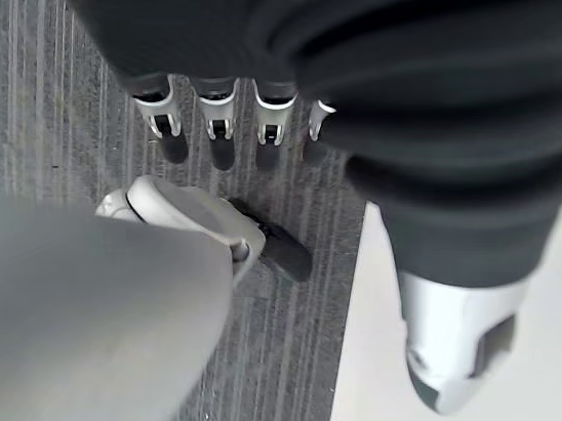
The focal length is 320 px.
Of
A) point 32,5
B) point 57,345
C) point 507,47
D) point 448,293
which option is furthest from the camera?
point 32,5

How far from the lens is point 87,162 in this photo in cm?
56.1

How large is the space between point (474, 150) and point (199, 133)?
0.55 m

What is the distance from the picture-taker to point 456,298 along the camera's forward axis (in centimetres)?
6.7

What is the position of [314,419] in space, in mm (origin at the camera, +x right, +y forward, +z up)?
(63, 576, -392)

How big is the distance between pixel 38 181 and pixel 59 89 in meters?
0.16

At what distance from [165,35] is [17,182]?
66.1cm

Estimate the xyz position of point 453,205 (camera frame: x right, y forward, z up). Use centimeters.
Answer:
(3.0, 5.6, 0.1)

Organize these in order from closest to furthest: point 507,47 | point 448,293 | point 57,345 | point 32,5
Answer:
point 507,47 < point 448,293 < point 57,345 < point 32,5

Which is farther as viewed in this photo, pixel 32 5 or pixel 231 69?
pixel 32 5

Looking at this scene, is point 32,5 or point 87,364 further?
point 32,5

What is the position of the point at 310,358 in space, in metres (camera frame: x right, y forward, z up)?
(0.053, 0.567, -0.269)

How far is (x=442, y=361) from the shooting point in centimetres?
7.9

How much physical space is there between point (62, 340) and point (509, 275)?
125mm

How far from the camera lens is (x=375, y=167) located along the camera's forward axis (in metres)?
0.07

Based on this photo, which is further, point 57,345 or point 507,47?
point 57,345

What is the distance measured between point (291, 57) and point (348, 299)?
21.17 inches

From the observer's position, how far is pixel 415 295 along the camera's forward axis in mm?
74

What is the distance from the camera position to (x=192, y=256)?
183 mm

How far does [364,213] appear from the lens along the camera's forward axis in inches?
21.64

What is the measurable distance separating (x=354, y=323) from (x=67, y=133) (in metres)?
0.61

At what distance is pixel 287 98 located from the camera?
6.06 inches

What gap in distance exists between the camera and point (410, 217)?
63mm
